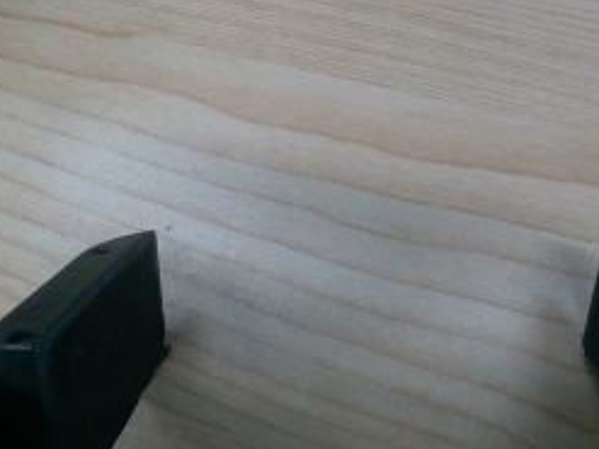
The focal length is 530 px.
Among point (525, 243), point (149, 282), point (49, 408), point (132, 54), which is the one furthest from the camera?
point (132, 54)

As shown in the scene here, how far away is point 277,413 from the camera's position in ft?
0.306

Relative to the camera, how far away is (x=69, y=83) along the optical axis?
0.135m

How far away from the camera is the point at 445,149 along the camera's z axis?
12.0 centimetres

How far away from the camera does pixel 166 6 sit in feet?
0.486

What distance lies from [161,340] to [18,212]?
1.83 inches

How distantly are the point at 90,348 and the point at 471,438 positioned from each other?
0.065m

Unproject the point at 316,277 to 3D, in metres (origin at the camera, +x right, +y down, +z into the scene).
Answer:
(0.004, 0.011, 0.106)

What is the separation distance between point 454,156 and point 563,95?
34 mm

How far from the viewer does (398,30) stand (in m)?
0.140

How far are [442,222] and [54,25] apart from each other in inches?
4.54

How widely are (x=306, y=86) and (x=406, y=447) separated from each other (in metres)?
0.086

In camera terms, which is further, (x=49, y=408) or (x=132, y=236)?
(x=132, y=236)

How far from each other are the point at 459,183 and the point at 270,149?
0.043 meters

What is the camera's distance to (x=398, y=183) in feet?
0.381

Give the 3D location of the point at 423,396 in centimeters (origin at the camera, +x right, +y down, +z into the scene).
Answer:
(2.2, 3.1, 9.3)

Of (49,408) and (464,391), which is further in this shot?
(464,391)

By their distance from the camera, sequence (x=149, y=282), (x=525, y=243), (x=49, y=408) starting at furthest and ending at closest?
(x=525, y=243), (x=149, y=282), (x=49, y=408)

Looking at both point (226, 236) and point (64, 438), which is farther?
point (226, 236)

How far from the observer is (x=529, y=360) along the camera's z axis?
0.096 m

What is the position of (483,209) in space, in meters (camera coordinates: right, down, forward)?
(0.040, -0.003, 0.112)

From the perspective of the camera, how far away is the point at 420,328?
100mm

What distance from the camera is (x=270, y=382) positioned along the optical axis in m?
0.096
